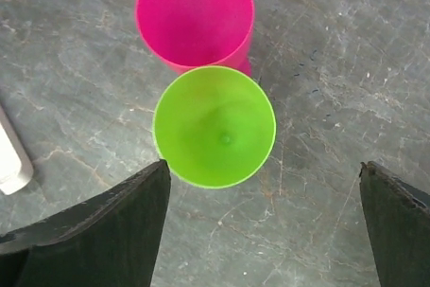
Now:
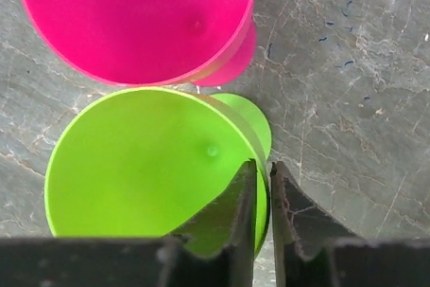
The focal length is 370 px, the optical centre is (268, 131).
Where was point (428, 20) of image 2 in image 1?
[368, 63]
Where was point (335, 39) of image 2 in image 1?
[305, 75]
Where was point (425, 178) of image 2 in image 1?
hidden
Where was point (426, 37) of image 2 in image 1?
[368, 75]
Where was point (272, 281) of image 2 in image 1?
[260, 253]
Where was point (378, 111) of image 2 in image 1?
[336, 124]
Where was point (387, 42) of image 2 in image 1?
[341, 77]
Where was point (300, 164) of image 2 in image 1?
[281, 161]
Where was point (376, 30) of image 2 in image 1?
[333, 70]
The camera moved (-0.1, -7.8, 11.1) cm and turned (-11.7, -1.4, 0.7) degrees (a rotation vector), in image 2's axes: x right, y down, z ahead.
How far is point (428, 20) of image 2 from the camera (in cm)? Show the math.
In image 1: (368, 63)
Lens distortion: small
Without the rotation = (368, 63) rotated by (11.7, 1.4, -0.7) degrees = (383, -22)
Parallax in x = 383 - 428 = -45 px
Pixels from centre = 383 - 268 = 115 px
Depth = (focal length × move right - pixels from centre × move ahead) / parallax = (370 × (-0.1) - 115 × 11.1) / (-45) = (-37 - 1276.5) / (-45) = -1313.5 / (-45) = 29.2 cm
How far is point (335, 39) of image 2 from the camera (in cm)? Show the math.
In image 1: (305, 75)
Lens distortion: small
Without the rotation = (305, 75) rotated by (11.7, 1.4, -0.7) degrees = (315, -7)
Parallax in y = -7 - 39 = -46 px
Pixels from centre = -7 - 131 = -138 px
Depth = (focal length × move down - pixels from centre × move ahead) / parallax = (370 × (-7.8) - (-138) × 11.1) / (-46) = (-2886 - (-1531.8)) / (-46) = -1354.2 / (-46) = 29.4 cm
